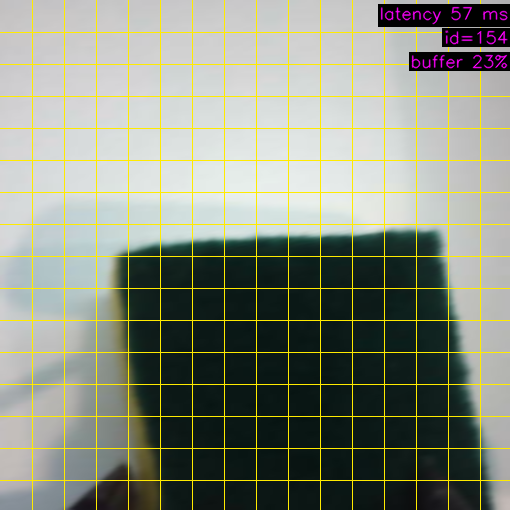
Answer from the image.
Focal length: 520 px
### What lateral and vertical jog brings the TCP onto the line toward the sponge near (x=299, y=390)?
right: 0.4 centimetres, up: 1.4 centimetres

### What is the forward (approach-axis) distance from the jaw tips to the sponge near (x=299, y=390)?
0.9 centimetres

